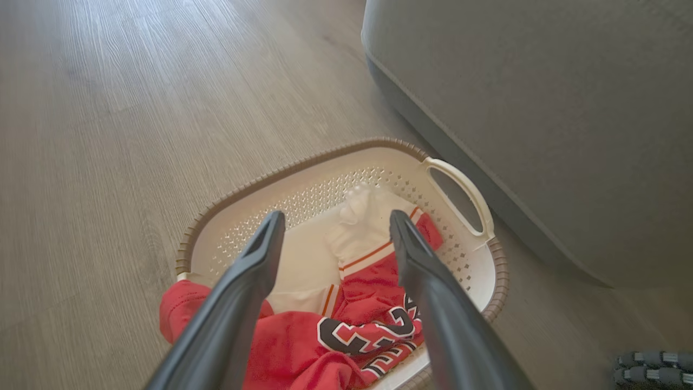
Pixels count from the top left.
Question: For this image, determine the depth of pixel (x=193, y=230).
Answer: approximately 25.0cm

Question: For this photo, is pixel (x=606, y=241) or pixel (x=142, y=292) closer to the camera?
Answer: pixel (x=606, y=241)

Question: camera to pixel (x=69, y=329) distance pls
Answer: approximately 32.9cm

